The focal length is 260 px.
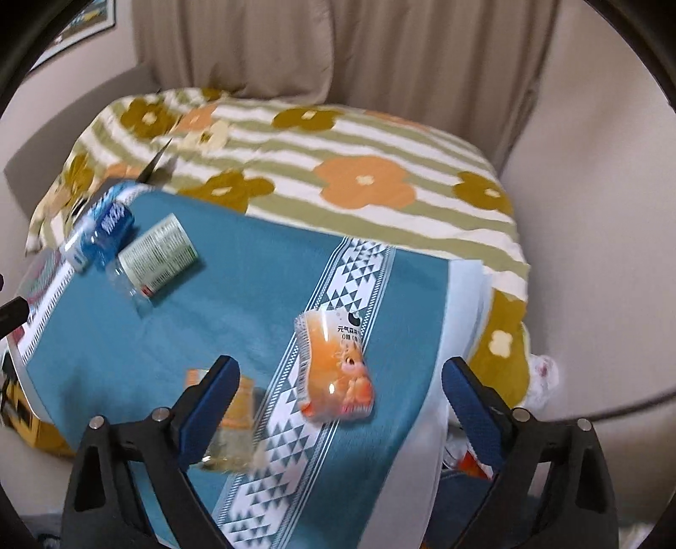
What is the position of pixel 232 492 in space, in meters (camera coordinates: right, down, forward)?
(-0.096, 0.184, 0.164)

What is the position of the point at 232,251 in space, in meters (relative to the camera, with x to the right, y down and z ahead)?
(-0.132, -0.045, 0.302)

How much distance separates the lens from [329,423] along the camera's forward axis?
21.1 cm

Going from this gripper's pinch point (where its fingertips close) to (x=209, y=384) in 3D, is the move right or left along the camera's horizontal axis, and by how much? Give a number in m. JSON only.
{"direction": "left", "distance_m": 0.048}

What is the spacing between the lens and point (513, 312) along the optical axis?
0.41 meters

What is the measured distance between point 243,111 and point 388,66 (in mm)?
705

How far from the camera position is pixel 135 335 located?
0.23 metres

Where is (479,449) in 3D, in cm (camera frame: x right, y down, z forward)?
(4.8, 5.6, 6.7)

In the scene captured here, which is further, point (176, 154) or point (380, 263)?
point (176, 154)

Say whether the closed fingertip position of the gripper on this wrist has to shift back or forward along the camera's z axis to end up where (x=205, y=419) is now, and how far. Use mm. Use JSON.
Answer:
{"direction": "back", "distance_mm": 57}

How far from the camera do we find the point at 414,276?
304mm

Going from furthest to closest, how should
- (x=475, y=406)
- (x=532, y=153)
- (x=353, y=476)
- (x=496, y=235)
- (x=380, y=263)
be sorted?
(x=532, y=153), (x=496, y=235), (x=380, y=263), (x=353, y=476), (x=475, y=406)

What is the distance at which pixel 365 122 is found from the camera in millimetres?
872

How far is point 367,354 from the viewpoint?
0.818 ft

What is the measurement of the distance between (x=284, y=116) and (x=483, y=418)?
44.52 inches

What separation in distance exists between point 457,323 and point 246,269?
24.3 cm

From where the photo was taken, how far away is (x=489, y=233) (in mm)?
576

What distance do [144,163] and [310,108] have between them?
73.9 centimetres

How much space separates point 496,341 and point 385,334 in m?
0.24

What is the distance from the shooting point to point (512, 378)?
0.36m

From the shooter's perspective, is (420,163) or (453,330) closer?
(453,330)

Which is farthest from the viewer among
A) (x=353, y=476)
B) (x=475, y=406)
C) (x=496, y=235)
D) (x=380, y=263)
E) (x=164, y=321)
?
(x=496, y=235)

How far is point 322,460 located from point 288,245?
24.3cm

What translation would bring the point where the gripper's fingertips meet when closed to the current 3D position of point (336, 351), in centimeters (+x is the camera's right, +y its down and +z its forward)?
(-0.3, 1.1, 6.2)

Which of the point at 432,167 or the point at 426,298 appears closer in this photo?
the point at 426,298

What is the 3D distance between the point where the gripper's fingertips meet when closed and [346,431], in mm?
121

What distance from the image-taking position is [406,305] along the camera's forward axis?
282 mm
